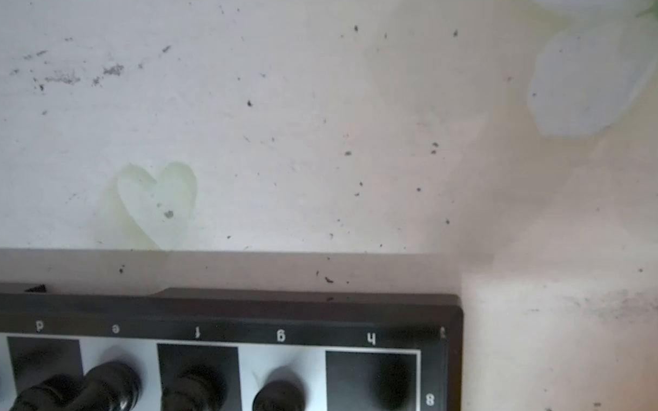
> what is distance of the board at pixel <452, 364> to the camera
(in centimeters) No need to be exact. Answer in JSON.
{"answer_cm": 11}
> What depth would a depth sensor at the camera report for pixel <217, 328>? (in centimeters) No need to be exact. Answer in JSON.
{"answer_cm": 13}
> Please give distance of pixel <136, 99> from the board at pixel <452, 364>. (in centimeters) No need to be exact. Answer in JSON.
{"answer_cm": 15}
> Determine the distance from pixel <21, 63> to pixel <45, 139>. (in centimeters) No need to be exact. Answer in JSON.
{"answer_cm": 3}
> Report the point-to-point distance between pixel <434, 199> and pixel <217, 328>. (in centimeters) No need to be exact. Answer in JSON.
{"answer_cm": 9}
